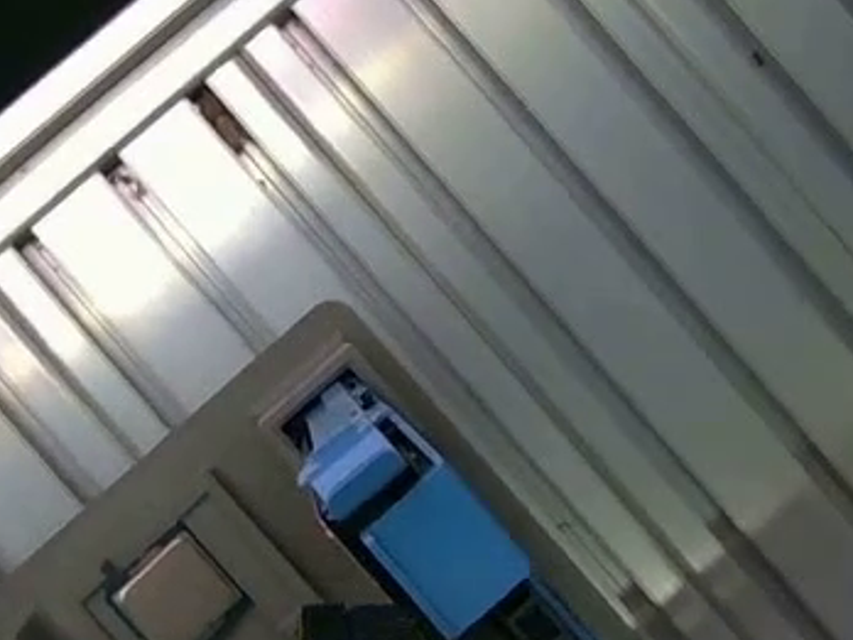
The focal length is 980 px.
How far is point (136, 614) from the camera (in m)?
0.317
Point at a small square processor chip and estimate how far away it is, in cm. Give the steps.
Position in the image: (175, 599)
Endpoints: (141, 559), (211, 638)
Span in the image = sqrt((211 - 141)^2 + (638 - 559)^2) = 106 px
Actual span ≈ 3.5 cm
Depth = focal length * actual span / span in the image = 980 * 3.5 / 106 = 32.4 cm
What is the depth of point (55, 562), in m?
0.328
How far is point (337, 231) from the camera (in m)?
0.343
